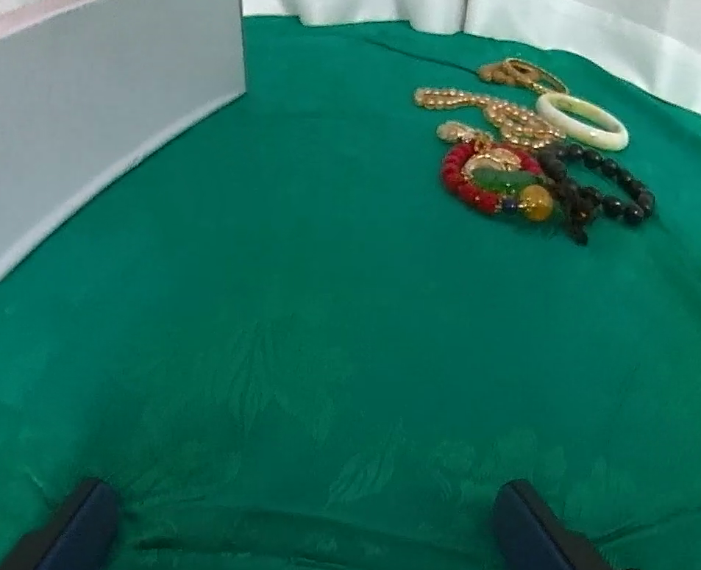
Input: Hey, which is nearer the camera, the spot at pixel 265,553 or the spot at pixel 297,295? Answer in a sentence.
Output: Of the spot at pixel 265,553 and the spot at pixel 297,295, the lower depth value goes to the spot at pixel 265,553.
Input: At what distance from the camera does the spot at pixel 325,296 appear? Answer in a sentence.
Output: The scene depth at the spot at pixel 325,296 is 0.156 m.
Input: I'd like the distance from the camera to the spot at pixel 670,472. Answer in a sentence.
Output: Looking through the camera, the spot at pixel 670,472 is about 0.110 m away.
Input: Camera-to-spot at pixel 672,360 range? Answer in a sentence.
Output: From the viewpoint of this photo, the spot at pixel 672,360 is 0.146 m away.
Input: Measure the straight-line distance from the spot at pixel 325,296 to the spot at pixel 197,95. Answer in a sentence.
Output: The spot at pixel 325,296 and the spot at pixel 197,95 are 0.179 m apart.
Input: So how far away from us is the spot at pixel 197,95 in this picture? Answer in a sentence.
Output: The z-distance from the camera to the spot at pixel 197,95 is 0.254 m.
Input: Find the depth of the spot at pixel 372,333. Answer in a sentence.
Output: From the viewpoint of this photo, the spot at pixel 372,333 is 0.145 m away.
